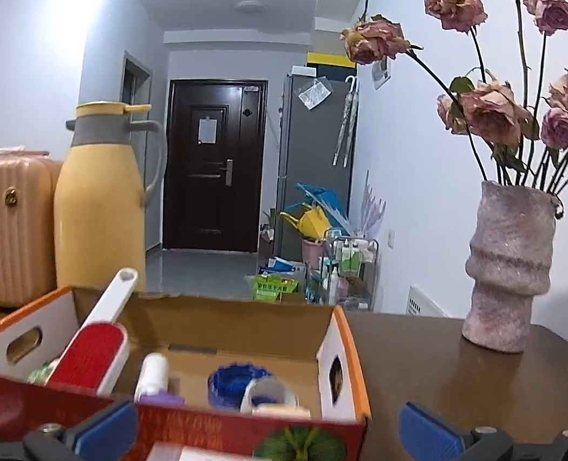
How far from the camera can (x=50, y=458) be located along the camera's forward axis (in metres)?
0.062

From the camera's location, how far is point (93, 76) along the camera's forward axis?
2.727 meters

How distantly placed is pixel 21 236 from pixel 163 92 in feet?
14.837

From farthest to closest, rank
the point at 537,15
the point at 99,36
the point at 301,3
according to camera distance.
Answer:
the point at 301,3, the point at 99,36, the point at 537,15

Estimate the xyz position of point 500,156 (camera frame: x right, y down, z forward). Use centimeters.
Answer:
(28.9, -11.3, 48.5)

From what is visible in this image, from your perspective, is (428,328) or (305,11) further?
(305,11)

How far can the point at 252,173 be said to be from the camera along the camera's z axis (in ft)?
15.622

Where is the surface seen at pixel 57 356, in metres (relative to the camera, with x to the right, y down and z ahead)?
(-0.264, 0.136, 0.399)

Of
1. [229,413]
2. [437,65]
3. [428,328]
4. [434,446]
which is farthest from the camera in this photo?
[437,65]

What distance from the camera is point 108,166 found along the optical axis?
20.39 inches

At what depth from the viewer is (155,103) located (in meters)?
4.351

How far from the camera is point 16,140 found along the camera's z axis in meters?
2.513

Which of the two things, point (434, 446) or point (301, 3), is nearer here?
point (434, 446)

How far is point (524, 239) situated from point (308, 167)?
2.671 m

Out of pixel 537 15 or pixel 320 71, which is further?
pixel 320 71

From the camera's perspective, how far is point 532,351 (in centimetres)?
52.8

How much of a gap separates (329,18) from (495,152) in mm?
3637

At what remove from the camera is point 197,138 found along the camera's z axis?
4.731 m

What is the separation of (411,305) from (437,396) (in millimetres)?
1157

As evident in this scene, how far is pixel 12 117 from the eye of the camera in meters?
2.489

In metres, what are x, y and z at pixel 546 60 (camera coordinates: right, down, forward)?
(0.571, -0.410, 0.699)

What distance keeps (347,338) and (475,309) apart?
0.314 metres

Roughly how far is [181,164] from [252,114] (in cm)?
102.9
